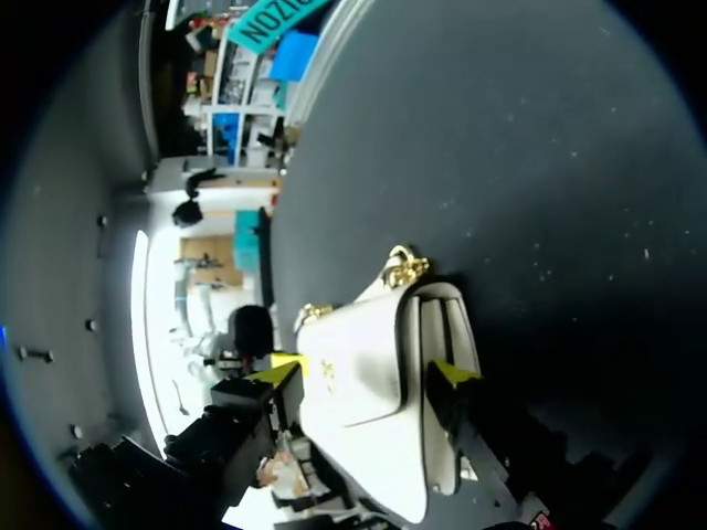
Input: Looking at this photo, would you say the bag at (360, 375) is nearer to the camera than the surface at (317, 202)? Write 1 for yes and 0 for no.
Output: 1
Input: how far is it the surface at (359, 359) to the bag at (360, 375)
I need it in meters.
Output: 0.009 meters
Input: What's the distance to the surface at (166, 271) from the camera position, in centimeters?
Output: 243.4 centimeters
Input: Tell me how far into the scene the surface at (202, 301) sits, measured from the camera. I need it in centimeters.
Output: 186.7 centimeters
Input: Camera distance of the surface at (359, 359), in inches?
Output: 4.7 inches
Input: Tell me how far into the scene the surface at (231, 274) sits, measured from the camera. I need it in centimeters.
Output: 275.8 centimeters
